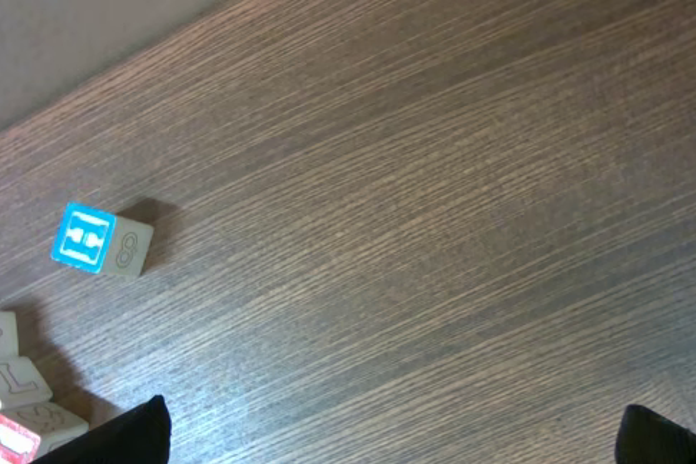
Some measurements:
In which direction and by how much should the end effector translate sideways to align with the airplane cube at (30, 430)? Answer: Left 0.177 m
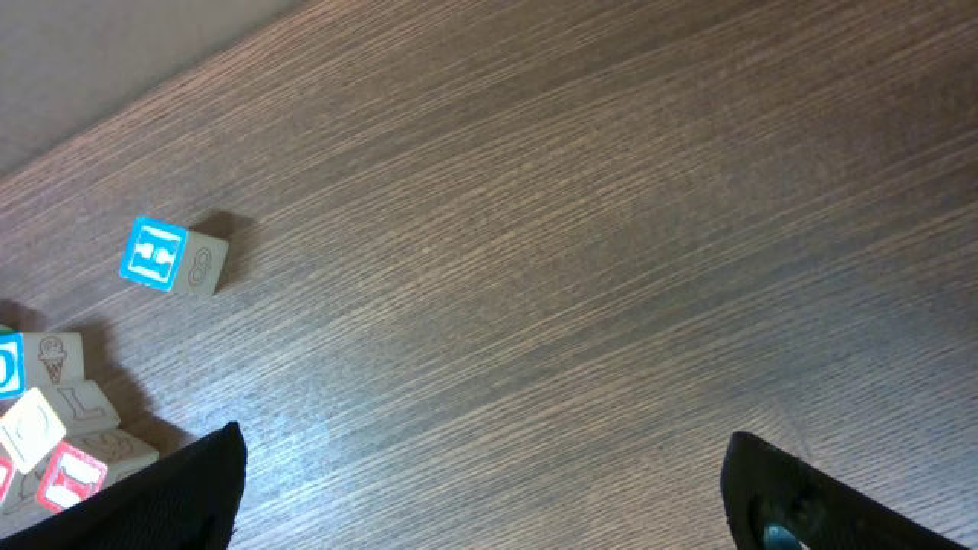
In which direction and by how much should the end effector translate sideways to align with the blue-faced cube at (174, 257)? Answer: Left 0.144 m
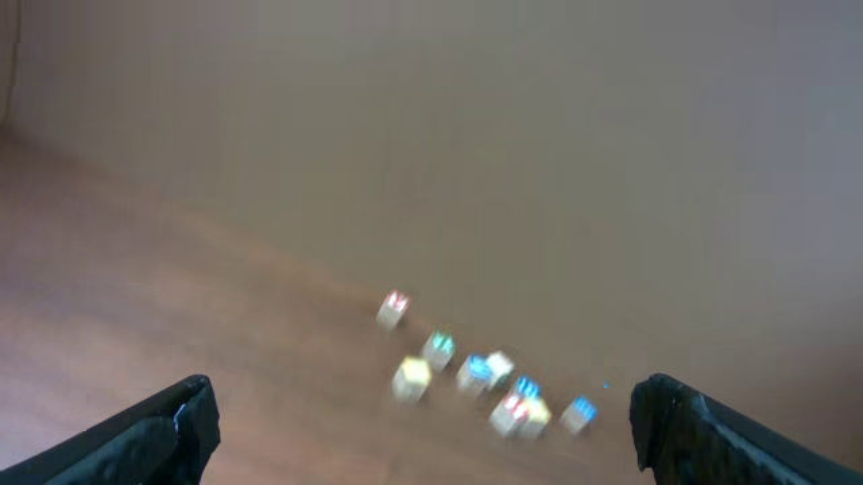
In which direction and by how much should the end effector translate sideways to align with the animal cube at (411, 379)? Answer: Left 0.024 m
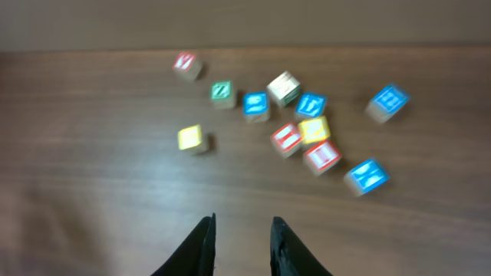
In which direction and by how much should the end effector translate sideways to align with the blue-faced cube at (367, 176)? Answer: Right 0.142 m
